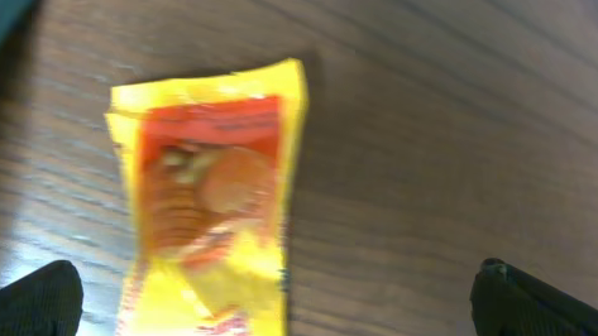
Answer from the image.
what's the in-plane offset to the yellow snack packet from the tool tip's line 2.1 centimeters to the left; 2.0 centimeters up
In the direction the gripper is pointing, how far off is the yellow snack packet? 4.8 centimeters
